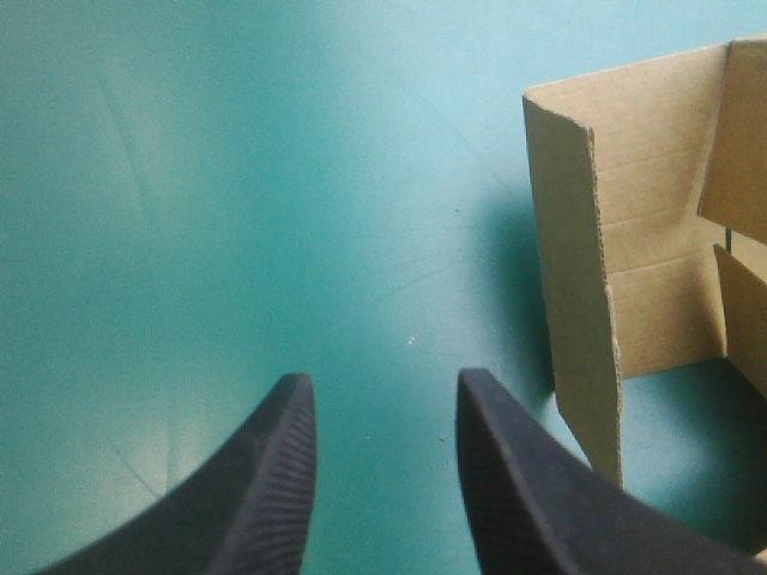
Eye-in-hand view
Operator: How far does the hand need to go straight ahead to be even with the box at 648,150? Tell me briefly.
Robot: 199 millimetres ahead.
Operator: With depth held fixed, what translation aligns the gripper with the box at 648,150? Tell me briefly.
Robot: 136 millimetres to the right and 16 millimetres up.
